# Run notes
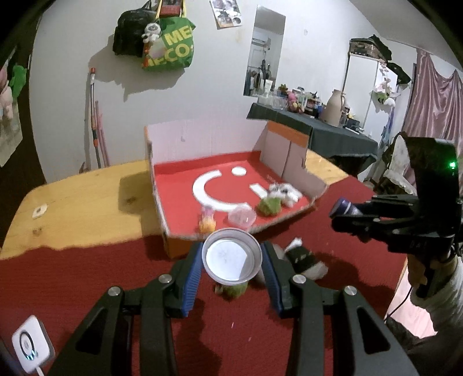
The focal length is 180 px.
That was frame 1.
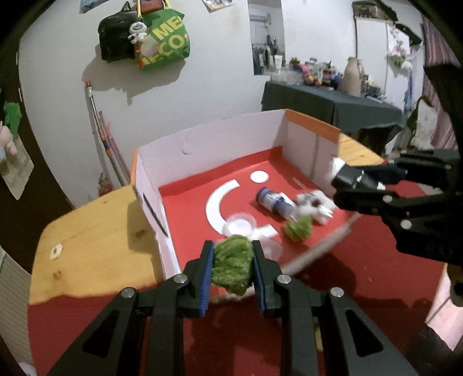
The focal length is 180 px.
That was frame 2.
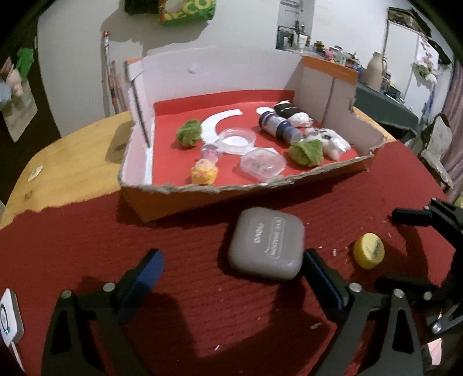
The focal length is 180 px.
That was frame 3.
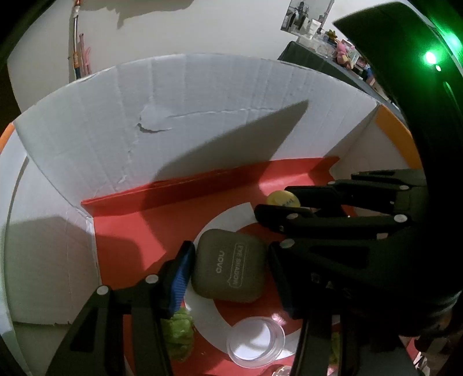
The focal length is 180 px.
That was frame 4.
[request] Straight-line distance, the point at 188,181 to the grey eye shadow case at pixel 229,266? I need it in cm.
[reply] 6.1 centimetres
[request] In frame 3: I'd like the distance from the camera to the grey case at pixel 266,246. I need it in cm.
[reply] 9.8 centimetres
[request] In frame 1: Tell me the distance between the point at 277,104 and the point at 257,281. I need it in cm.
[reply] 132.1 centimetres
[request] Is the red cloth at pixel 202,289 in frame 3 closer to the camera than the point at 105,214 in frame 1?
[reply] yes
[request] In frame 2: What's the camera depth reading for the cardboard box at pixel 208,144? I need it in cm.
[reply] 27.4 centimetres
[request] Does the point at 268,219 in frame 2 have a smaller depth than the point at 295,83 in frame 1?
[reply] yes
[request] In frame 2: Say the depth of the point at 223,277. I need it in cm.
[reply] 9.2 centimetres
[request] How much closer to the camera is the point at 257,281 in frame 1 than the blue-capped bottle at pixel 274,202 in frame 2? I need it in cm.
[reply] 5.1 centimetres
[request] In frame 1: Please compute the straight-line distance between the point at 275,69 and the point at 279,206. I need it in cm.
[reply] 141.4 centimetres
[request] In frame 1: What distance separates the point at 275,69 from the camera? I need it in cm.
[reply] 113.3 centimetres
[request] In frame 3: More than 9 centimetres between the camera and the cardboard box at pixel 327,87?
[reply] yes
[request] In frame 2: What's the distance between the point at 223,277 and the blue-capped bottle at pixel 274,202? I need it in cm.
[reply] 15.9 centimetres
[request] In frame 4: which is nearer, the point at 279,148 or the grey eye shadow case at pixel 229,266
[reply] the grey eye shadow case at pixel 229,266
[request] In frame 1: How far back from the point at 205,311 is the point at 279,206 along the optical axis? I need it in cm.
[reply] 10.8 centimetres
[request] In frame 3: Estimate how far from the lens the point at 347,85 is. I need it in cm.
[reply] 16.6 centimetres
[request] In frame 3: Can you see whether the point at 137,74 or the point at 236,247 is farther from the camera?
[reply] the point at 137,74
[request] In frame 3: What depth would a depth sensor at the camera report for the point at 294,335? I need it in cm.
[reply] 7.9 centimetres
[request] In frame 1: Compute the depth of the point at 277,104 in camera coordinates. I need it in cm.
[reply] 117.6 centimetres
